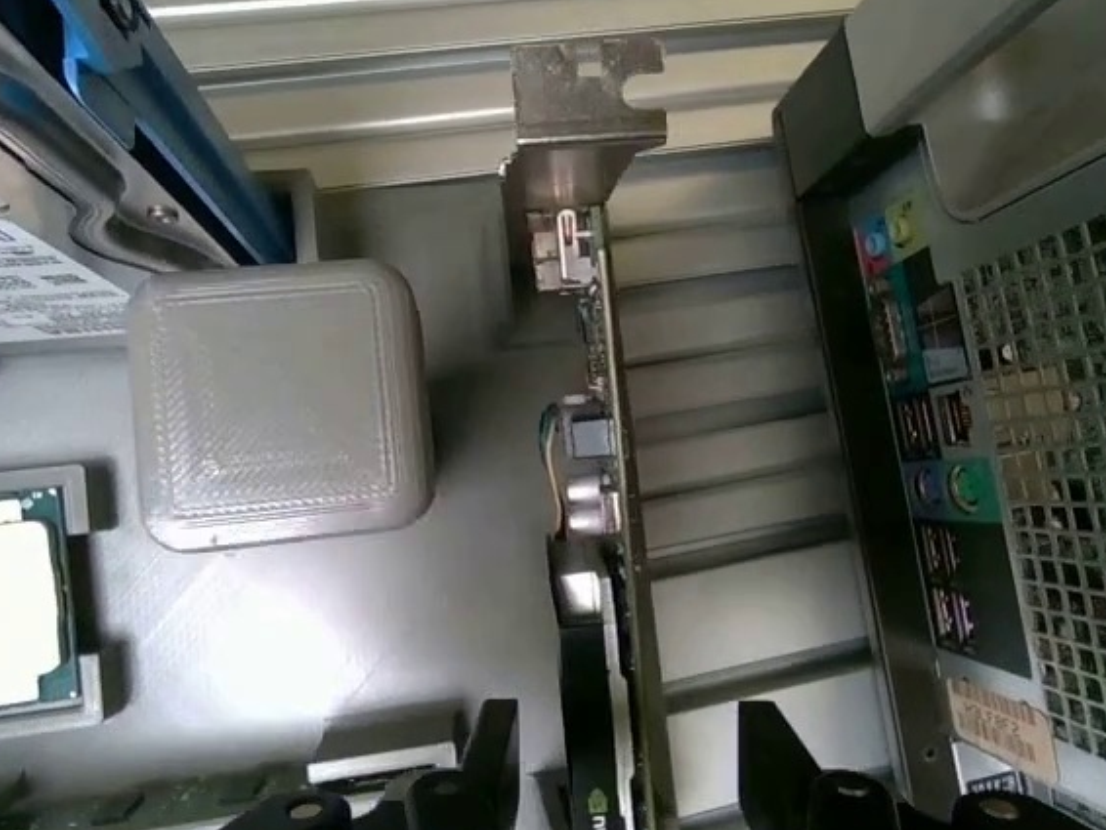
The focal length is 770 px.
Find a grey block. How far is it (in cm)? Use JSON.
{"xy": [280, 405], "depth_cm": 7.8}
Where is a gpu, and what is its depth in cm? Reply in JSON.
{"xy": [602, 536], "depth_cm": 14.7}
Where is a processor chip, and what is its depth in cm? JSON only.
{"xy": [8, 625], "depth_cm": 18.4}
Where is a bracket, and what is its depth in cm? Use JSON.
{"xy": [583, 122], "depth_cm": 9.5}
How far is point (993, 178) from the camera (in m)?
0.167
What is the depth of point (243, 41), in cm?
22.2
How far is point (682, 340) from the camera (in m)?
0.235
